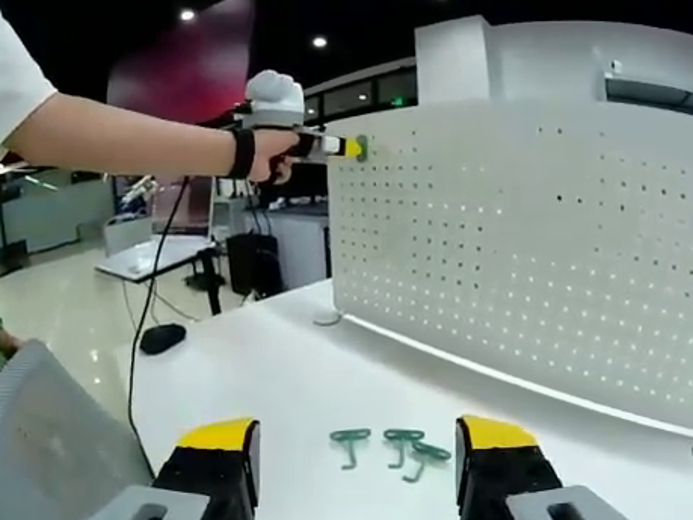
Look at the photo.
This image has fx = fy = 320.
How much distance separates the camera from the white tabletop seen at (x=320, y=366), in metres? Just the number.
0.46
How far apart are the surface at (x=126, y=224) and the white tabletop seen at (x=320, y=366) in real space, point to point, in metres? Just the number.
3.95
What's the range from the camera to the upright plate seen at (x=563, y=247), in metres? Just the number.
0.30
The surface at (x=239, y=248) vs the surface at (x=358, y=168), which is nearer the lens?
surface at (x=358, y=168)
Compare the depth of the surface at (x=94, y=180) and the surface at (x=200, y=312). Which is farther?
surface at (x=94, y=180)
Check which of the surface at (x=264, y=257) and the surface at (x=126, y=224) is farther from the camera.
surface at (x=126, y=224)
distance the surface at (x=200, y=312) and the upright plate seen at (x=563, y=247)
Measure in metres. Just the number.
2.69
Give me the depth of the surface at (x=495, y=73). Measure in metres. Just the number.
2.25
